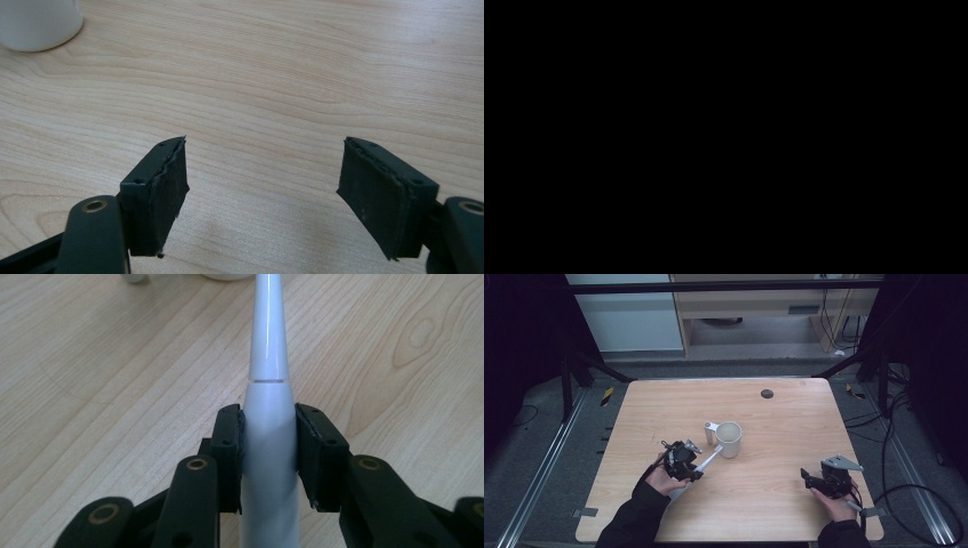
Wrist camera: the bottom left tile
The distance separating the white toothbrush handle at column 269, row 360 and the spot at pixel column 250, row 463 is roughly 1.6in.
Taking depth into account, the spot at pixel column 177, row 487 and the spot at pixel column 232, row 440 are 0.9in apart.
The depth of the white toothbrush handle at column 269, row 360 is 3.6in.
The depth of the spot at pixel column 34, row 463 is 5.5in.
